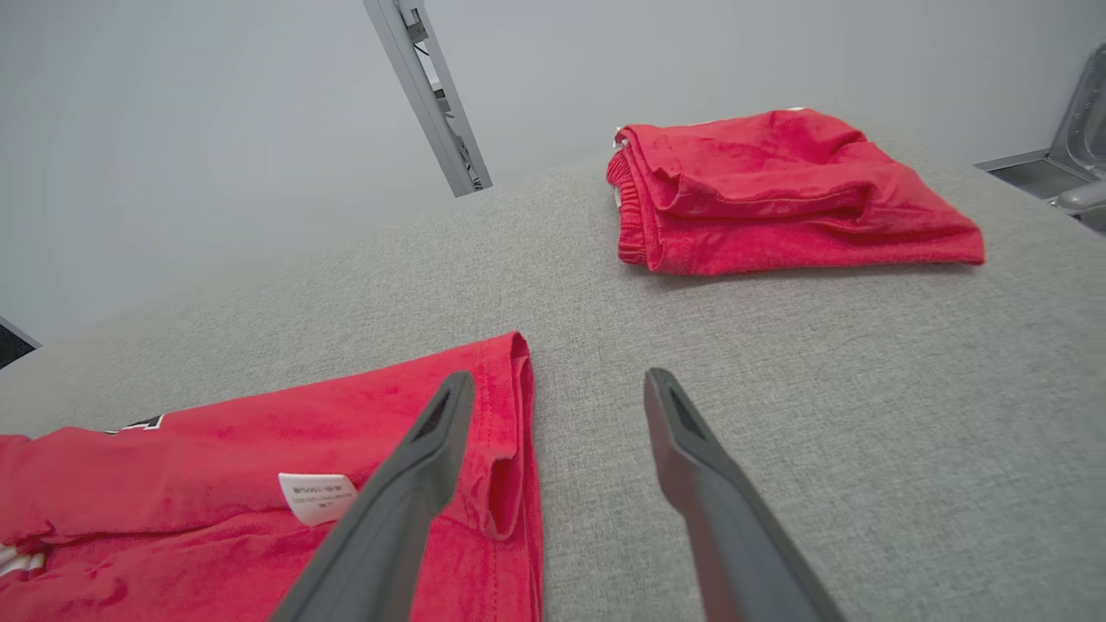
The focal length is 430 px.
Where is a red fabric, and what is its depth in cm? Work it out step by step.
Pixel: (765, 191)
Endpoints: (621, 198), (924, 185)
Span in the image = sqrt((924 - 621)^2 + (198 - 185)^2) = 303 px
Physical span ≈ 14.2 cm
Depth = focal length * physical span / span in the image = 430 * 14.2 / 303 = 20.2 cm
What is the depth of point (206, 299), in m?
0.404
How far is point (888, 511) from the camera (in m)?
0.136
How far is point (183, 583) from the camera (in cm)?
16.5
